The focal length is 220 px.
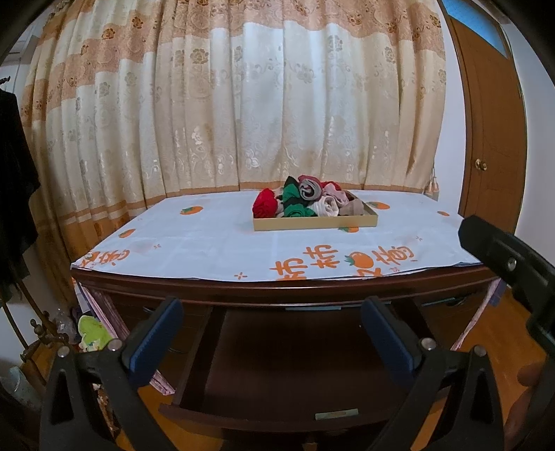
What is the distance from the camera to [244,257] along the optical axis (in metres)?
0.390

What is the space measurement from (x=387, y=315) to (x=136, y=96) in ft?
3.403

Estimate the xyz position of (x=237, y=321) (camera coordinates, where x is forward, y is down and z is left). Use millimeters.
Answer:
(418, 205, 84)

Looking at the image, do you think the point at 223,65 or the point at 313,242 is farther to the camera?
the point at 223,65

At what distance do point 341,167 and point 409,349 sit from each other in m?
0.818

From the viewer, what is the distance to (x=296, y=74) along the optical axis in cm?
64.0

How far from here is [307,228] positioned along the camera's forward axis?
495 millimetres

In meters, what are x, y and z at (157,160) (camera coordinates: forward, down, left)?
(0.771, -0.282, 0.503)

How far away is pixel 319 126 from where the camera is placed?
29.14 inches

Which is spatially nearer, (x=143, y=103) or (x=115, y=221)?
(x=143, y=103)

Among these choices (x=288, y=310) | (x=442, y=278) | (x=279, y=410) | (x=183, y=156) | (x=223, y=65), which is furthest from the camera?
(x=183, y=156)

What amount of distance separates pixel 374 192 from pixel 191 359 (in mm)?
831

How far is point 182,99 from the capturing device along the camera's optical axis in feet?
2.176

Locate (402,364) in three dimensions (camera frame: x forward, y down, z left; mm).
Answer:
(56, 49, -46)

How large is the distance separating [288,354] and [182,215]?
49.8 centimetres

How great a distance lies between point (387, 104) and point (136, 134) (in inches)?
40.35

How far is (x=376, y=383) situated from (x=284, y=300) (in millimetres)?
222

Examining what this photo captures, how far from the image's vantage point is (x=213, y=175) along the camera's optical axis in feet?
2.704

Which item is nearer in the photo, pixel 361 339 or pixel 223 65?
pixel 361 339

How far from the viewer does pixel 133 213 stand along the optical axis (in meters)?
0.814

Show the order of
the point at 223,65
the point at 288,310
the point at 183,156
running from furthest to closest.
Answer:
the point at 183,156, the point at 223,65, the point at 288,310

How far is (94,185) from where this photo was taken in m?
0.747

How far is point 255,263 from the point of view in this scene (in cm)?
37.1
